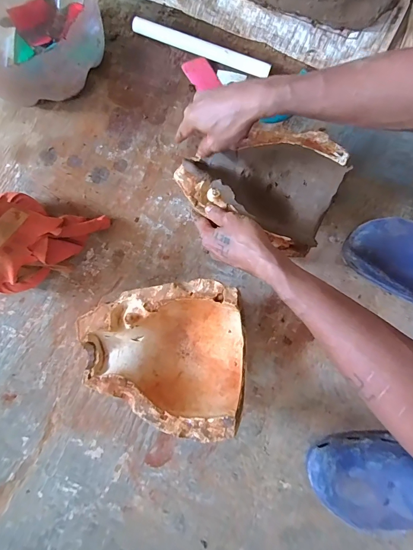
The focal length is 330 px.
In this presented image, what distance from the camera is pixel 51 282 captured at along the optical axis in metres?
0.54

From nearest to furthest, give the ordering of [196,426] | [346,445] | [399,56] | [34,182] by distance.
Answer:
[399,56], [196,426], [346,445], [34,182]

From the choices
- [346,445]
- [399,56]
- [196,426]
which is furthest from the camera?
[346,445]

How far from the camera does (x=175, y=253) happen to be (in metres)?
0.54

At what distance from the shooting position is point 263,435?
526 millimetres

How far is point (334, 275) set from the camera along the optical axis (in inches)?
20.99

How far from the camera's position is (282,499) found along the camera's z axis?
51.6cm

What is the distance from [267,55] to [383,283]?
0.44m

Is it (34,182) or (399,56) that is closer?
(399,56)

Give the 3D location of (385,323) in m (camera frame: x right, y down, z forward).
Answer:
(0.183, 0.045, 0.356)

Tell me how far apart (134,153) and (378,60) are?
38.0 centimetres

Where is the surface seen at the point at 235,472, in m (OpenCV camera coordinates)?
(0.040, 0.273, 0.516)

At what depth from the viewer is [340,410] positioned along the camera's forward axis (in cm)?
51.8

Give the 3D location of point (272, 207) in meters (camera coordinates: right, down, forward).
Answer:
(0.098, -0.105, 0.485)

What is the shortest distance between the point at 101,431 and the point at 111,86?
22.49 inches

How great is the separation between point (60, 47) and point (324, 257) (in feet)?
1.67

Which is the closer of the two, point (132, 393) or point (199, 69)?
point (132, 393)

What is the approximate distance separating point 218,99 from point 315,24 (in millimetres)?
351

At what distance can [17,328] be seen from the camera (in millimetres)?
529

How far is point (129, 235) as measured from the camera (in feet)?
1.77

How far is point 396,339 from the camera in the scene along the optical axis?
33.9 centimetres

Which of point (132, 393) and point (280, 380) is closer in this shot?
point (132, 393)

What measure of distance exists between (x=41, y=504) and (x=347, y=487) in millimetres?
423
